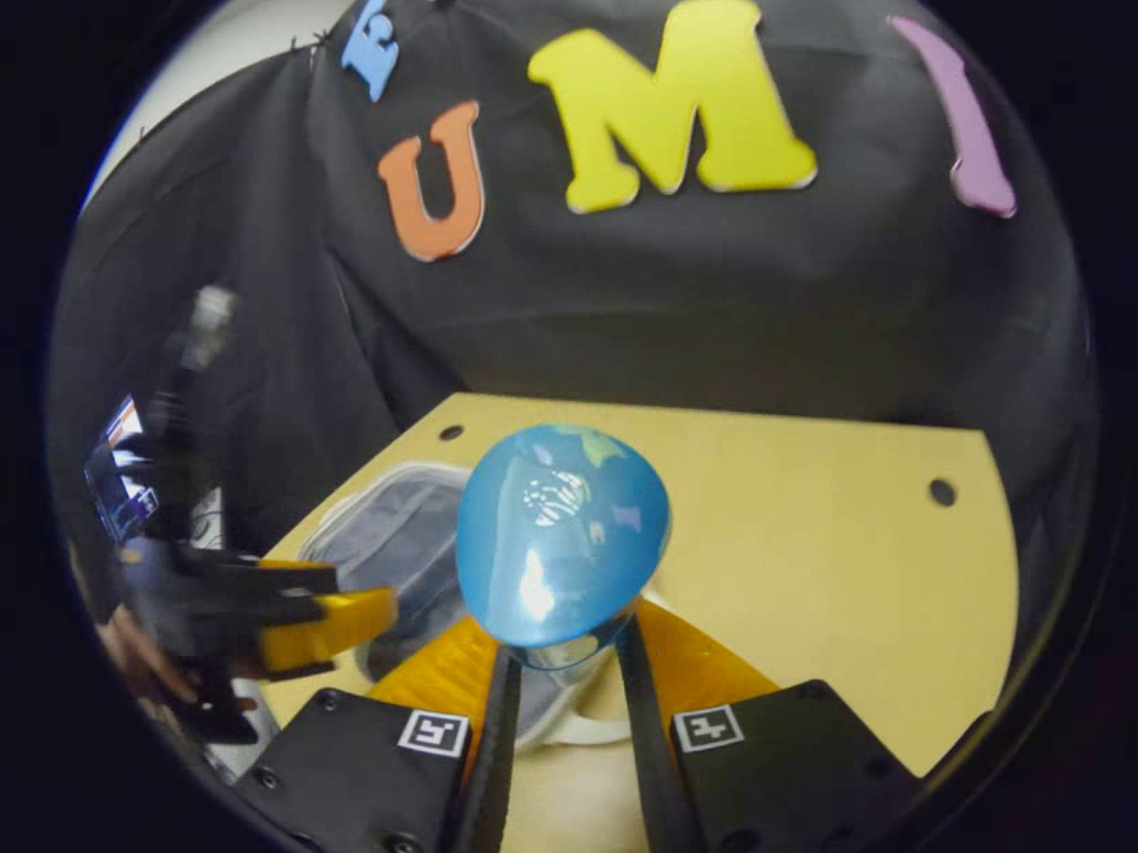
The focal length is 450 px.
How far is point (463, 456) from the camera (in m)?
0.747
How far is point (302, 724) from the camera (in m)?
0.063
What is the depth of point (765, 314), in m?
0.575
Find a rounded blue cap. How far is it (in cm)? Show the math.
Position in the image: (564, 514)
Opposite edges: (458, 536), (668, 536)
Span in pixels = 668 − 458 = 210 px
Actual span ≈ 4.5 cm
Depth = focal length × actual span / span in pixels = 450 × 4.5 / 210 = 9.6 cm
